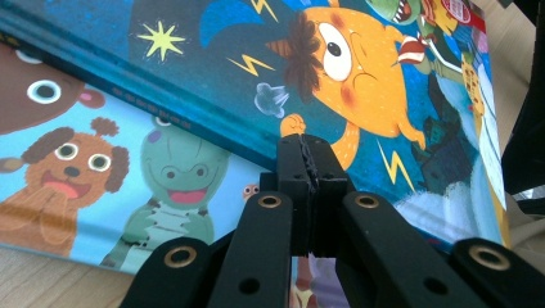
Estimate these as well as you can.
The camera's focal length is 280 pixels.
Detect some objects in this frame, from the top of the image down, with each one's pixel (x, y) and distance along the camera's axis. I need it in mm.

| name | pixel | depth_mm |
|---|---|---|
| dark blue children's book | [401, 93] | 154 |
| dark blue children's book | [88, 176] | 88 |

